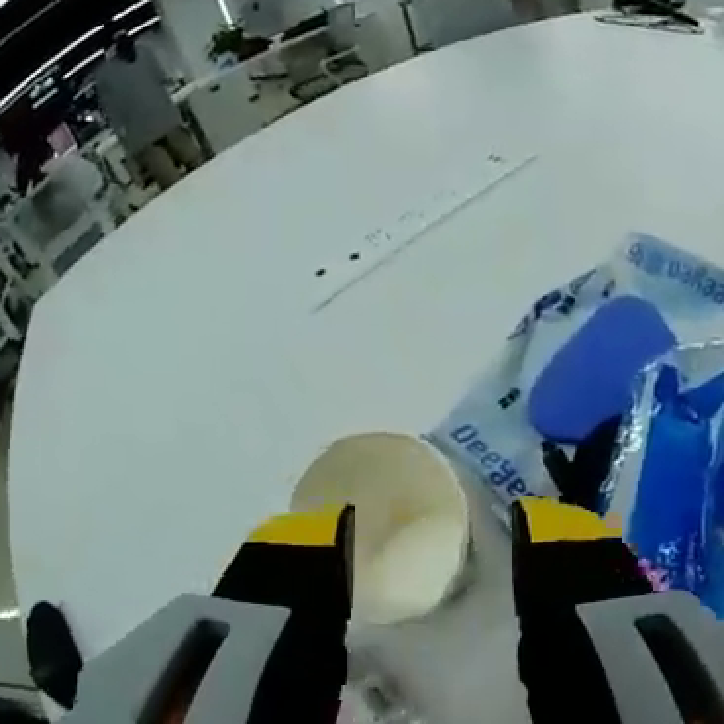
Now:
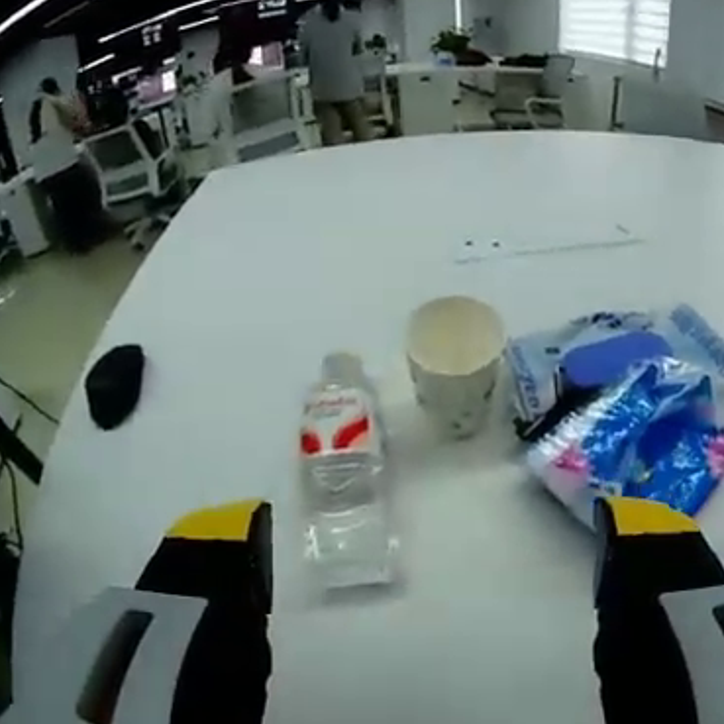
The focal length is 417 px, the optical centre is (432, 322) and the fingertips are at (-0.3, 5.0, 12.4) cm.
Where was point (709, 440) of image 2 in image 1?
out of view
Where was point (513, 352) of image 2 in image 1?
[464, 439]
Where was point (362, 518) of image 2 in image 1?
out of view
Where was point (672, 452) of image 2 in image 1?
out of view
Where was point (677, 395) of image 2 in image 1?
out of view
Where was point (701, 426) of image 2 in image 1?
out of view
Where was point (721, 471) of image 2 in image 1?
out of view
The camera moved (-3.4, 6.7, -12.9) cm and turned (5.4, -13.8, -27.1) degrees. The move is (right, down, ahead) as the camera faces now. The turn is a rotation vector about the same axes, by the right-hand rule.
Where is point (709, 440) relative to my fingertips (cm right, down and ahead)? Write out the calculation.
Same point in image 1: out of view, so can't triangulate
Estimated depth ~ 23.7 cm
Right of the camera ~ 19.5 cm
Down from the camera ~ 8.3 cm
Offset = (right, down, depth) - fingertips = (19.5, 8.3, 23.7) - (-0.3, 5.0, 12.4) = (19.8, 3.3, 11.3) cm
Between the fingers? no
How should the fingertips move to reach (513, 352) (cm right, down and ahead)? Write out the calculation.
Same point in image 1: (464, 439)
Lens distortion: small
Without the rotation = (464, 439) rotated by (-5.4, 13.8, 27.1) degrees = (496, 512)
Shift in y = 512 - 352 = 160 px
Pixels from centre = 512 - 322 = 190 px
Depth = (focal length * move down - pixels from centre * move ahead) / shift = (417 * 6.7 - 190 * (-12.9)) / 160 = (2793.9 - (-2451)) / 160 = 5244.9 / 160 = 32.8 cm
Right of the camera = (x - centre x) * depth / focal length = (513 - 432) * 32.8 / 417 = 6.4 cm
Down from the camera = (y - centre y) * depth / focal length = (352 - 322) * 32.8 / 417 = 2.4 cm
Offset = (right, down, depth) - fingertips = (6.4, 2.4, 32.8) - (-0.3, 5.0, 12.4) = (6.7, -2.6, 20.4) cm
Between the fingers? no
